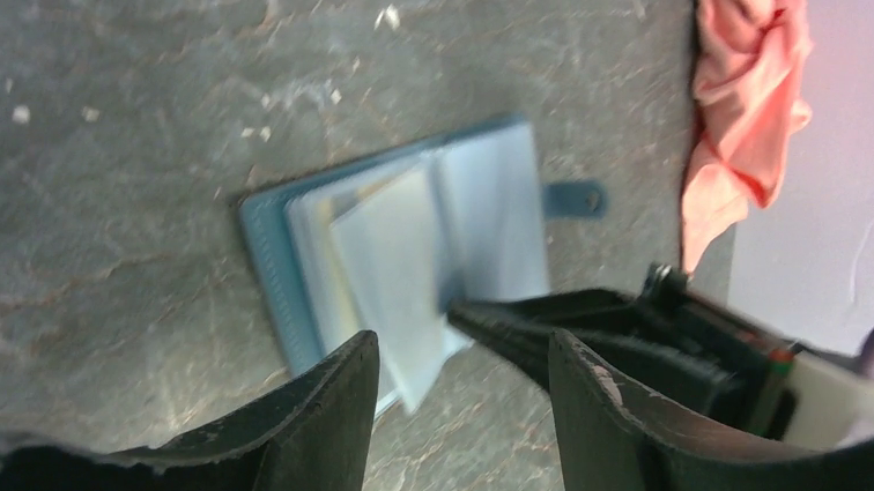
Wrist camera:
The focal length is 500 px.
> Is a leftward sweep from the image centre the one that risks meeting the pink cloth near (745, 104)?
no
> Moving the pink cloth near (745, 104) away from the photo's centre by pulling: which side is the puller on, left or right?
right
